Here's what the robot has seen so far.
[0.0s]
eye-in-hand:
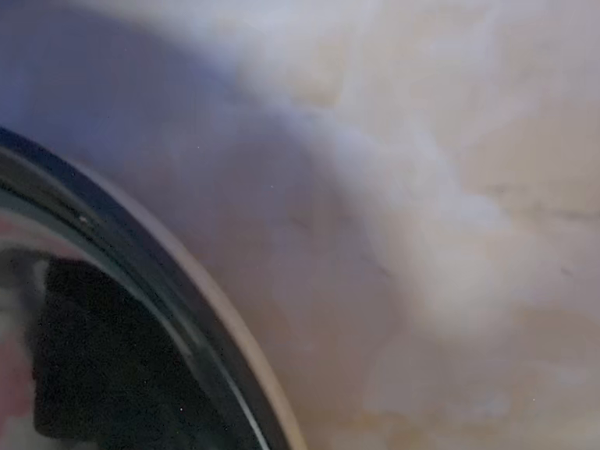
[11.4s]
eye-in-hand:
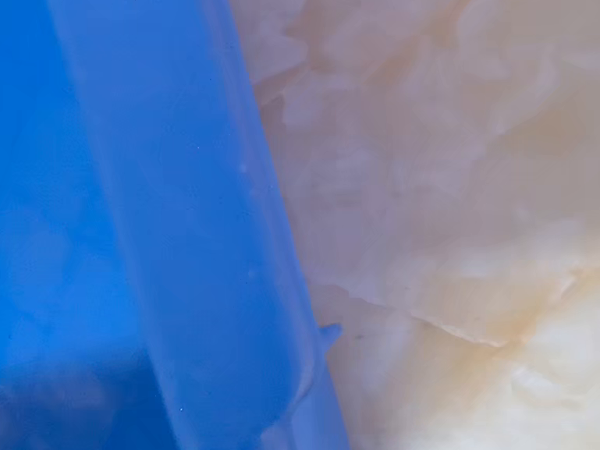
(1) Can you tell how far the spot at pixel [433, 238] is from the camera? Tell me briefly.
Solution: It's about 6.0 in away.
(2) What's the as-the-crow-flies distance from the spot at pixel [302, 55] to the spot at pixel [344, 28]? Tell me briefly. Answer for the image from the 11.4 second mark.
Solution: About 0.6 in apart.
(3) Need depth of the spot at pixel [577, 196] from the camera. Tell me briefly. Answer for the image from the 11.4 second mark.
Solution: The depth is 5.6 in.
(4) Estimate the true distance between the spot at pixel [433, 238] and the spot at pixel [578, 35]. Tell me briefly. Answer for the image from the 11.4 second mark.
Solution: My estimate is 2.5 in.
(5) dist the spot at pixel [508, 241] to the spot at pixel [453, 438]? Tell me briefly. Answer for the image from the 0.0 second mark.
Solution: About 1.5 in.
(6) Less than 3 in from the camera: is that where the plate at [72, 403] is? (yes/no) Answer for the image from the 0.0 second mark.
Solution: no
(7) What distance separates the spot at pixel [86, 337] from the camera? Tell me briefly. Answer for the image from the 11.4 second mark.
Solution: Estimated at 6.8 in.
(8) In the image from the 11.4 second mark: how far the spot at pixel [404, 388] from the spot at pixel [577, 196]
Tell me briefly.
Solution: Best guess: 2.8 in.
